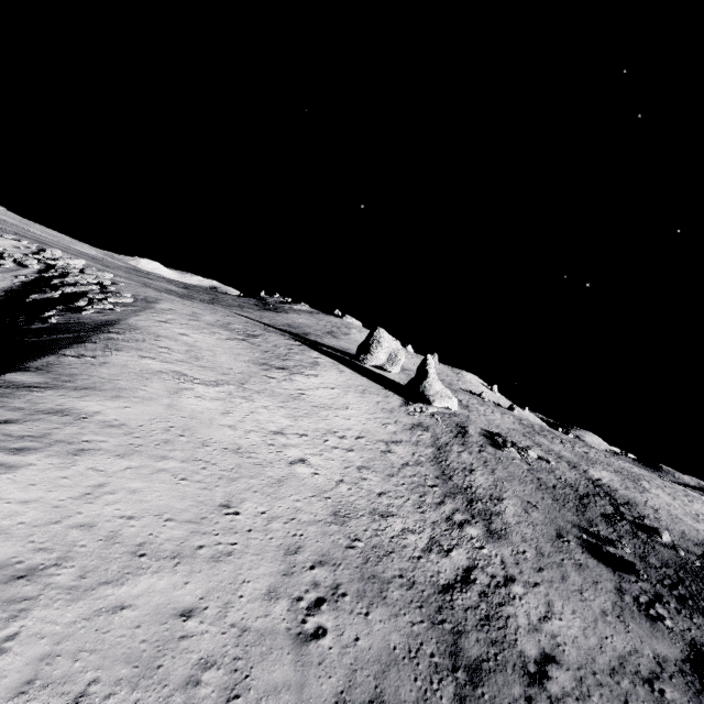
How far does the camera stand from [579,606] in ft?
62.3

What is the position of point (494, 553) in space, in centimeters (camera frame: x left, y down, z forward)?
(-868, 1229, 2144)

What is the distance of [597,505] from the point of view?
3177 centimetres

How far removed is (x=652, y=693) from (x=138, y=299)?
158 ft

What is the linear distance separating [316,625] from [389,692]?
9.49 feet

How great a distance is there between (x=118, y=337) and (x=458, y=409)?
39240mm

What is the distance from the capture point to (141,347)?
26656 mm

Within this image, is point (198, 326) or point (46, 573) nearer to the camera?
point (46, 573)

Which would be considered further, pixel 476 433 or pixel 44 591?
pixel 476 433

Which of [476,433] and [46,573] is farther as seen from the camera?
[476,433]

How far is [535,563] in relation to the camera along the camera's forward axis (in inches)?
858

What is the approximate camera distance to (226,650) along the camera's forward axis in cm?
973

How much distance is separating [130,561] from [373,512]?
13462 millimetres

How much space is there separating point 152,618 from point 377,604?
27.8 feet

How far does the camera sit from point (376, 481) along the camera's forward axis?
24.7 meters

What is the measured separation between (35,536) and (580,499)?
37817 mm

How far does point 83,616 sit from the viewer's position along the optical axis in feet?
28.8

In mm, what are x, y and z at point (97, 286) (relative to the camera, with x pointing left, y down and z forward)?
(27626, -7100, 38188)

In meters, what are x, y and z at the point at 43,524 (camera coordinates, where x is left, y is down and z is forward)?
(9.22, 5.15, 10.52)

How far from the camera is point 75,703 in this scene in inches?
282

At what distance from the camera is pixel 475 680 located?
41.1 ft

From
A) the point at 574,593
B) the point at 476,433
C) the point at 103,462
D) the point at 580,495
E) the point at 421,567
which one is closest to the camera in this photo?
the point at 103,462

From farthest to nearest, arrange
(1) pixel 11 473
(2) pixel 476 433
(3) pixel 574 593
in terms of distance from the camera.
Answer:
(2) pixel 476 433
(3) pixel 574 593
(1) pixel 11 473
